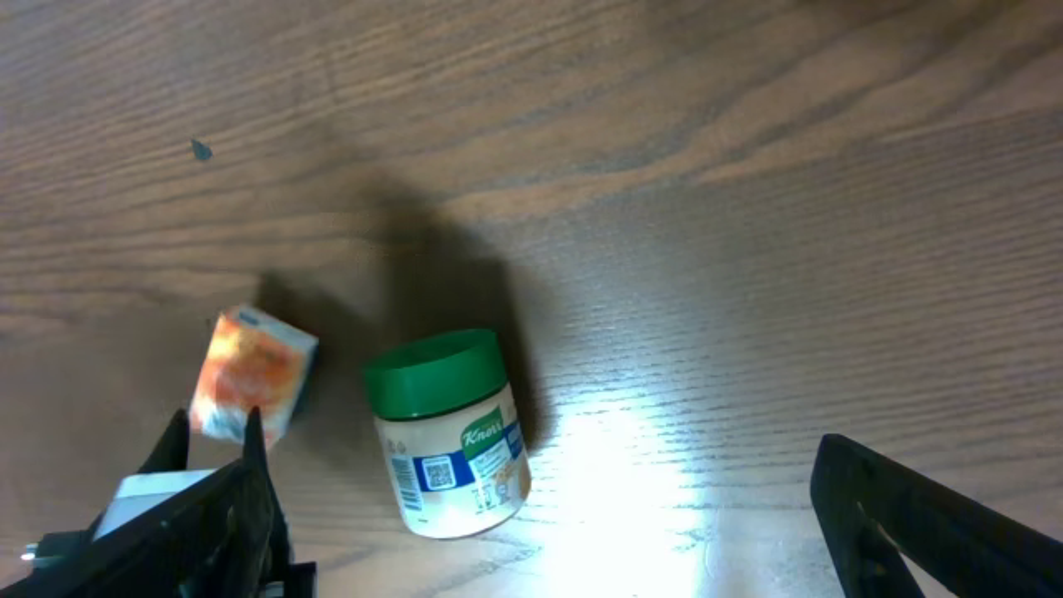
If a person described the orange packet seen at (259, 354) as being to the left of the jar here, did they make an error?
No.
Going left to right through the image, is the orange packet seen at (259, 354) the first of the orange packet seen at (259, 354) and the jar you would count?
Yes.
